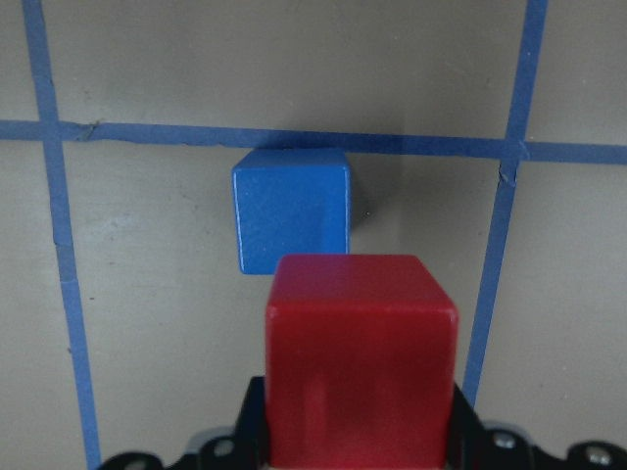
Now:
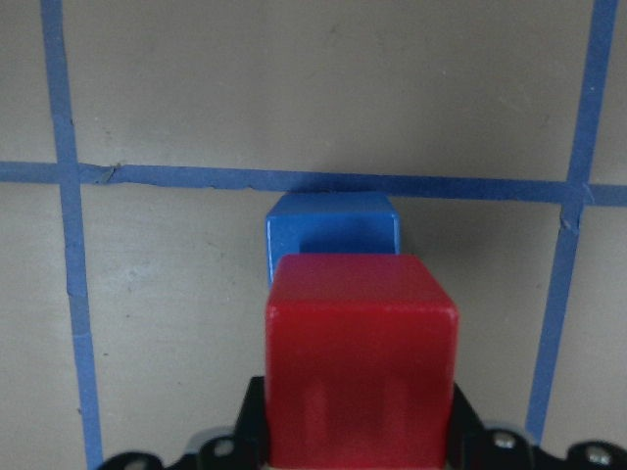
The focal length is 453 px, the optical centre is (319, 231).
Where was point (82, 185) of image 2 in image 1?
[64, 142]
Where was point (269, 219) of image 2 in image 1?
[235, 172]
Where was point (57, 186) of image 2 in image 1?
[40, 143]
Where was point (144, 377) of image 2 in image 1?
[128, 318]
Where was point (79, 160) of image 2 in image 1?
[61, 118]
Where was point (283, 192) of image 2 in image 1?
[251, 148]
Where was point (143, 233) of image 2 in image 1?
[123, 187]
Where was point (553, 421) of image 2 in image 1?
[492, 352]
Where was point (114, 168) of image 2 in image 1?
[93, 126]
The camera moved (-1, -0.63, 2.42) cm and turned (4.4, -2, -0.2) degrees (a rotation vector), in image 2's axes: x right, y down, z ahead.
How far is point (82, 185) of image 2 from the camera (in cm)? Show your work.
Same point in image 1: (64, 142)
Lens distortion: small
With the camera's turn undone = (64, 142) rotated by (-4.4, 2, 0.2) degrees = (88, 178)
Parallax in y = 178 - 185 = -7 px, too small to triangulate
Estimated depth ≈ 21.8 cm
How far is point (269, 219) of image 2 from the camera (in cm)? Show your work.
Same point in image 1: (235, 172)
Lens distortion: small
With the camera's turn undone = (235, 172) rotated by (-4.4, 2, 0.2) degrees = (252, 207)
Parallax in x = 252 - 269 = -17 px
Pixels from centre = 252 - 319 = -67 px
Depth = (focal length * move right - pixels from centre * move ahead) / parallax = (453 * (-1) - (-67) * 2.42) / (-17) = (-453 - (-162.14)) / (-17) = -290.86 / (-17) = 17.1 cm
